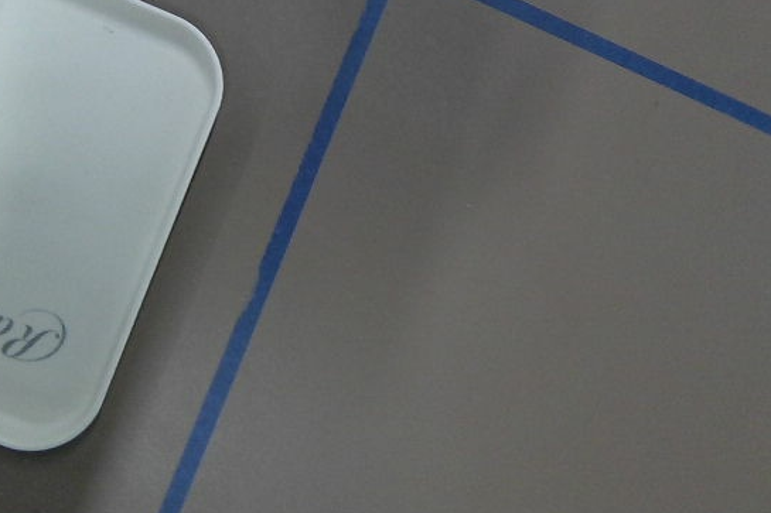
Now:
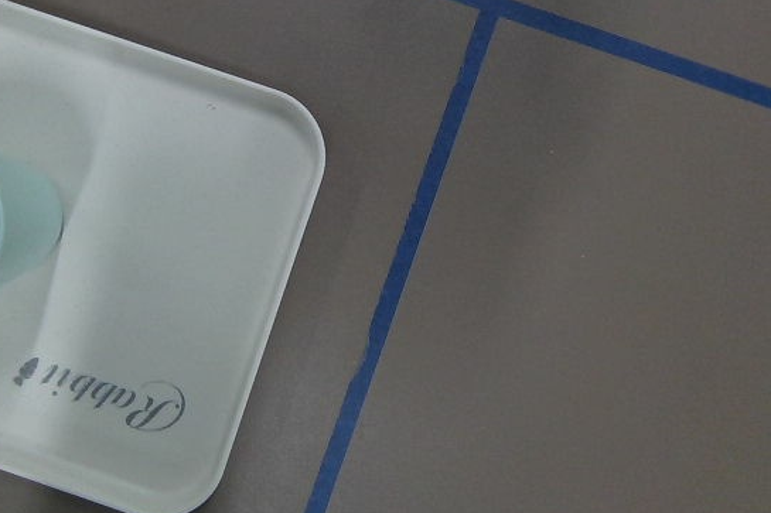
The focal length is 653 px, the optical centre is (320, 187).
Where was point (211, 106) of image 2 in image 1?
[110, 30]
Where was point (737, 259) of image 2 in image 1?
[607, 213]
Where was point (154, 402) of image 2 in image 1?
[33, 331]
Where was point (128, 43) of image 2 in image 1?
out of view
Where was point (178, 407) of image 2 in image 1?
[59, 337]
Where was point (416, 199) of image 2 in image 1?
[312, 139]
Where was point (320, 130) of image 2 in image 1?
[219, 62]
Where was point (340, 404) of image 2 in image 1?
[225, 338]
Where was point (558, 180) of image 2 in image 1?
[448, 128]
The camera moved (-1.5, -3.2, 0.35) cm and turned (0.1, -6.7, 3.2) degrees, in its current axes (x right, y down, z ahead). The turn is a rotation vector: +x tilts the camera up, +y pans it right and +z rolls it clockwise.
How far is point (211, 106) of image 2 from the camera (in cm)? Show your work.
Same point in image 1: (110, 30)
Lens distortion: small
With the camera's turn undone = (110, 30) rotated by (-0.1, 6.7, -3.2) degrees = (184, 45)
Parallax in y = 45 - 106 = -61 px
Pixels from centre = 45 - 187 = -142 px
Depth = (focal length * move down - pixels from centre * move ahead) / parallax = (653 * (-3.2) - (-142) * 0.35) / (-61) = (-2089.6 - (-49.7)) / (-61) = -2039.9 / (-61) = 33.4 cm
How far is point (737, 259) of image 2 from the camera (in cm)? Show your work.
Same point in image 1: (607, 213)
Lens distortion: small
With the camera's turn undone = (607, 213) rotated by (-0.1, 6.7, -3.2) degrees = (705, 197)
Parallax in y = 197 - 259 = -62 px
Pixels from centre = 197 - 187 = 10 px
Depth = (focal length * move down - pixels from centre * move ahead) / parallax = (653 * (-3.2) - 10 * 0.35) / (-62) = (-2089.6 - 3.5) / (-62) = -2093.1 / (-62) = 33.8 cm
